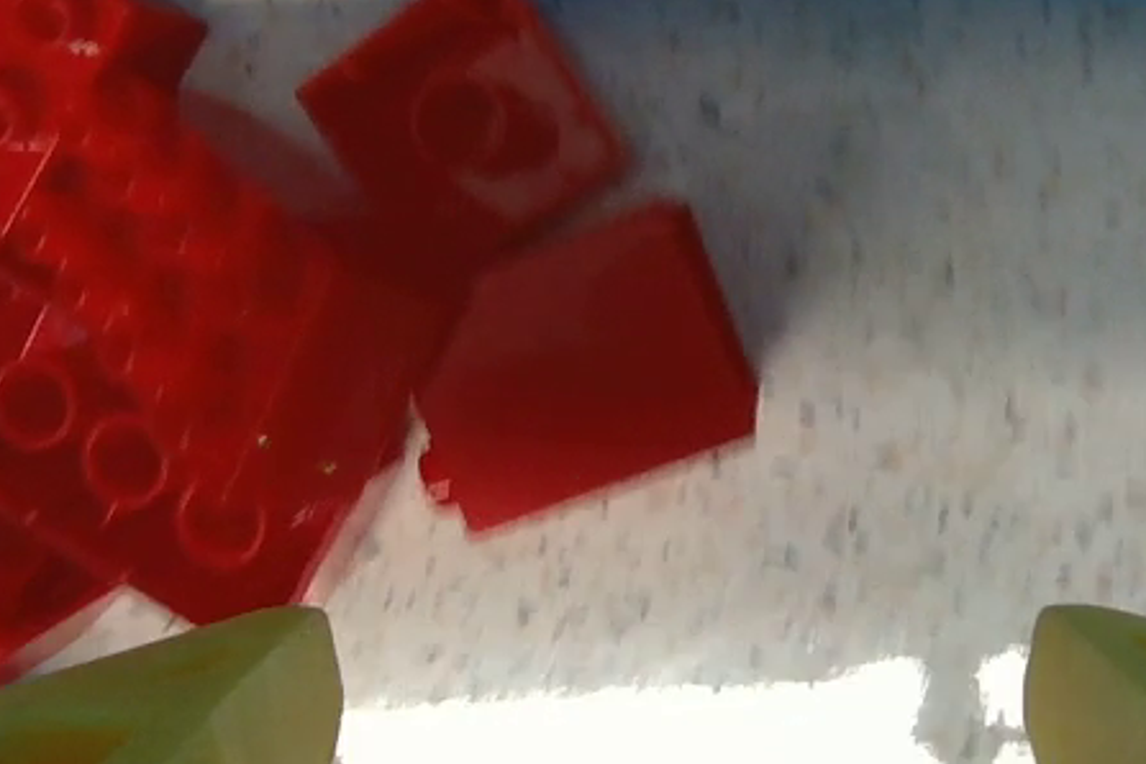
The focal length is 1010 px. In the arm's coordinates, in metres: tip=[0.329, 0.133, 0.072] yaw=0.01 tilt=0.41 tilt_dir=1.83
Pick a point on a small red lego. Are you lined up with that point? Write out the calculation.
Small red lego: at (465, 121)
Where the gripper would land: (720, 489)
Gap right in the picture ≈ -0.030 m
Gap up in the picture ≈ 0.053 m
Picture right, in the arm's axes = (cos(yaw), sin(yaw)) = (cos(0.01), sin(0.01)) = (1.000, 0.010)
Picture up, in the arm's axes = (-sin(yaw), cos(yaw)) = (-0.010, 1.000)
Move = gap right × picture right + gap up × picture up = -0.030 × (1.000, 0.010) + 0.053 × (-0.010, 1.000) = (-0.031, 0.053) m
New position = tip + move = (0.329, 0.133) + (-0.031, 0.053) = (0.298, 0.186) m
Distance to move = √((-0.031)² + 0.053²) = 0.061 m
Lined up (within 0.02 m)? 0.061 ≥ 0.02, so no
